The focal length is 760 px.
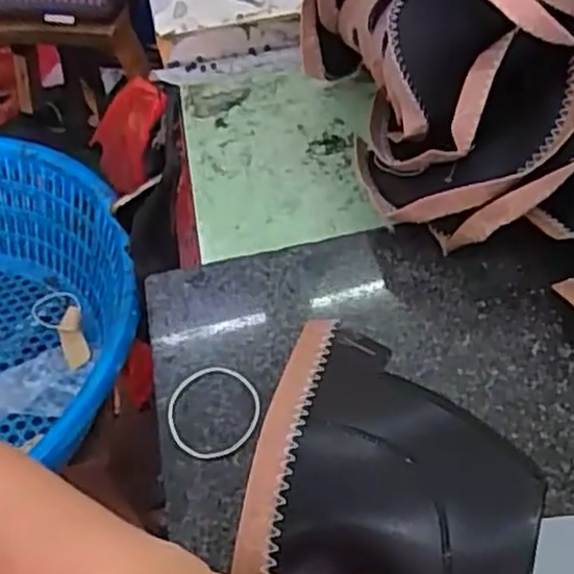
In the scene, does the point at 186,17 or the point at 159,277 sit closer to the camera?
the point at 159,277

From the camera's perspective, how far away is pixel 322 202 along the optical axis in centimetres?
55.8

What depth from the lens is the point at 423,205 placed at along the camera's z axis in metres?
0.441

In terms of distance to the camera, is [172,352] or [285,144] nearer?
[172,352]

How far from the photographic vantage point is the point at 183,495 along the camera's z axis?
0.398 m

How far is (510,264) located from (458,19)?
0.513 feet

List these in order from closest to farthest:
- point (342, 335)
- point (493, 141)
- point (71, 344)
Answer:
1. point (342, 335)
2. point (493, 141)
3. point (71, 344)

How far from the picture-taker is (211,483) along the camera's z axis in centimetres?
39.9

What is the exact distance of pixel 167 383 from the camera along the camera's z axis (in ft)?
1.453

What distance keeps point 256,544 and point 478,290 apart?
213 mm

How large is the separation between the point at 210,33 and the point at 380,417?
1.389ft

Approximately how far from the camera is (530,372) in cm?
41.5

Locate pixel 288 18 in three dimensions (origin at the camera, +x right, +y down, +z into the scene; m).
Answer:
(0.002, -0.232, 0.660)

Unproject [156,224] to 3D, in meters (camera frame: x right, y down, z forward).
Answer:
(-0.110, -0.054, 0.669)

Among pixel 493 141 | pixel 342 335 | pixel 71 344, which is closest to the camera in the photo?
pixel 342 335

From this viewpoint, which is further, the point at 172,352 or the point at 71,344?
the point at 71,344

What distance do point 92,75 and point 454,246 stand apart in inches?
54.17

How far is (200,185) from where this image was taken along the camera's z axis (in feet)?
1.934

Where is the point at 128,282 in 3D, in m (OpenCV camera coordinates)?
(-0.147, -0.004, 0.732)

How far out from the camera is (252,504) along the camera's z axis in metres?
0.336

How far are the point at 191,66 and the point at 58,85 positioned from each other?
105.1cm

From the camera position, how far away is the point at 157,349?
458 mm

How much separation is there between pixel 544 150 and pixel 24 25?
998 millimetres
